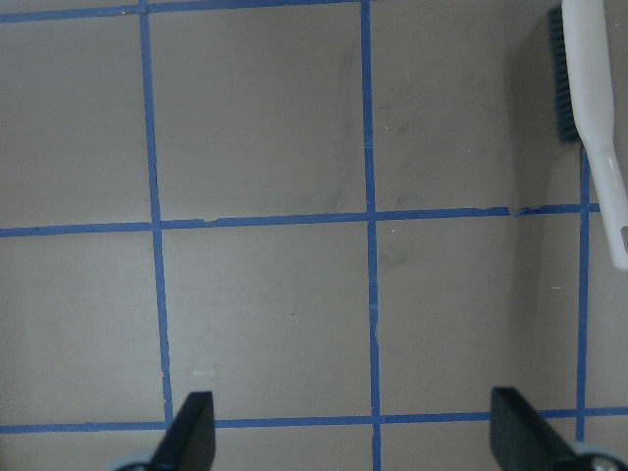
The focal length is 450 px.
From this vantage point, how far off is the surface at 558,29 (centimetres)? 49 centimetres
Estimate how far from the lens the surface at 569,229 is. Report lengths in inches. 20 inches
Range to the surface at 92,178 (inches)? 20 inches
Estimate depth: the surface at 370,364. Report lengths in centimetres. 53 centimetres
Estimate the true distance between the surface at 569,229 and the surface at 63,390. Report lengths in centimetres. 62 centimetres
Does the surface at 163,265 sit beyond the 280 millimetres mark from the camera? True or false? true
